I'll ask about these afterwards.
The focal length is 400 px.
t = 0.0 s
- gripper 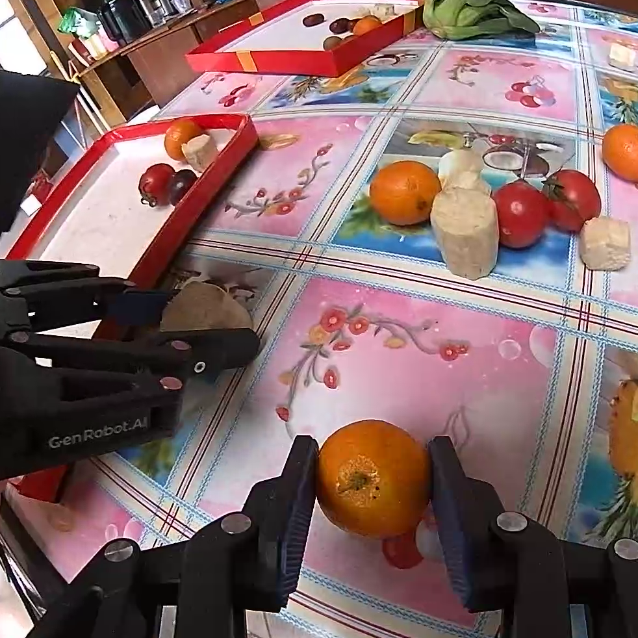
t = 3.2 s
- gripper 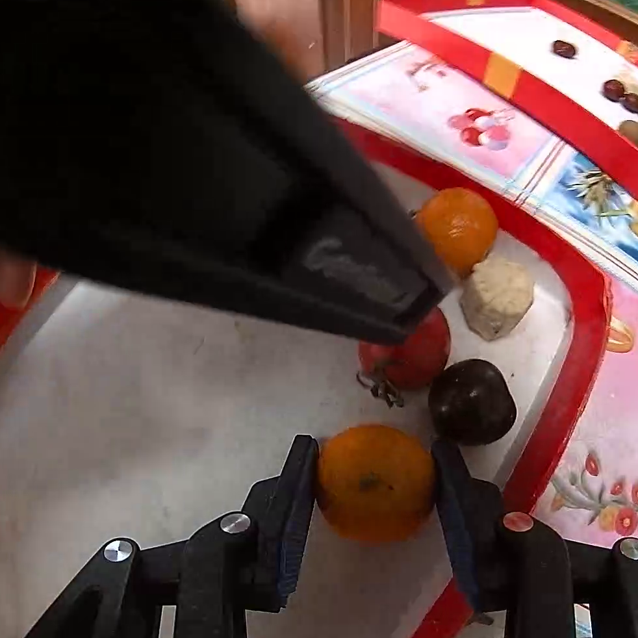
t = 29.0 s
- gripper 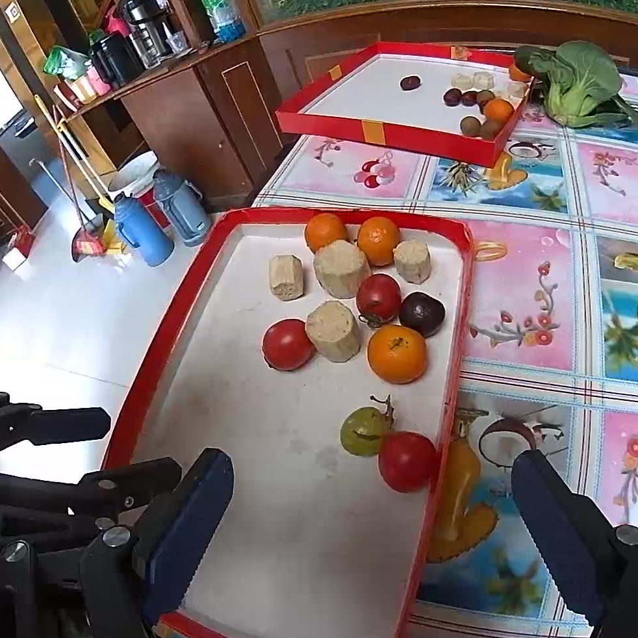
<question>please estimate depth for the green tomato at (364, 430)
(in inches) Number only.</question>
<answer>8</answer>
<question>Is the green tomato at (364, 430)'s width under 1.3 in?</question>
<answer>Yes</answer>
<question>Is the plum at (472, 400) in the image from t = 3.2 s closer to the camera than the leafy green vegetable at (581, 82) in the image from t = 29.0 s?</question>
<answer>Yes</answer>
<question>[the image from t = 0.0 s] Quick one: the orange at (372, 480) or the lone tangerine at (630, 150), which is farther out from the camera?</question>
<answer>lone tangerine</answer>
